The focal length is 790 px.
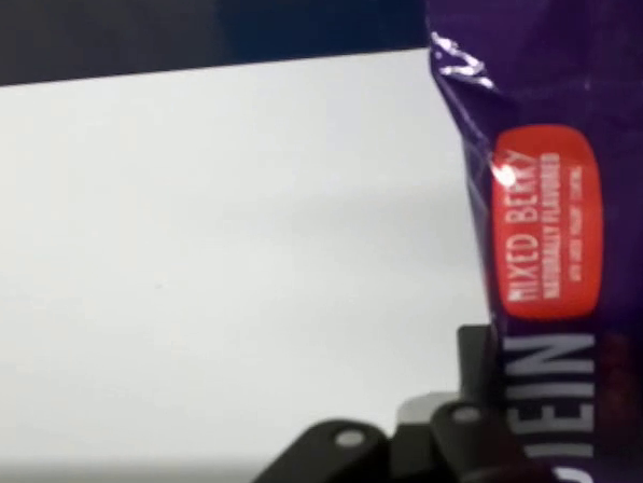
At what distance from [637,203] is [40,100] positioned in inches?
6.35

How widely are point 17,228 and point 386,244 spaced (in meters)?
0.12

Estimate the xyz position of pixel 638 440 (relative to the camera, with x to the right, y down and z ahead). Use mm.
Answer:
(65, 41, 154)

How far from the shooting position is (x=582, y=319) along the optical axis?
0.15m

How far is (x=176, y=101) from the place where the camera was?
0.721 feet

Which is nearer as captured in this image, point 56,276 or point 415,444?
point 415,444

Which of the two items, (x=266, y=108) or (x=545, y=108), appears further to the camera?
(x=266, y=108)

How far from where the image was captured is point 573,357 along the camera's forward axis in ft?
0.49

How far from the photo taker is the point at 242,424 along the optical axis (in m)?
0.37

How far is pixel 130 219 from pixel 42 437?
0.20m

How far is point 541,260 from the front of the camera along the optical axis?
144 mm

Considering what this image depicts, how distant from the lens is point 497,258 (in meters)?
0.15

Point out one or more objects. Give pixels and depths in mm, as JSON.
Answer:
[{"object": "cabinet floor", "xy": [64, 264], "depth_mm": 287}]

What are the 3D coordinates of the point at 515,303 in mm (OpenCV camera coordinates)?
(37, 12, 148)

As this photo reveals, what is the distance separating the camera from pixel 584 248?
0.14 meters

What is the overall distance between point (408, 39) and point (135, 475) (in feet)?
1.06

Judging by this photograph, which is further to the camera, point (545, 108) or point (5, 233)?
point (5, 233)

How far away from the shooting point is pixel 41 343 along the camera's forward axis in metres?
0.34
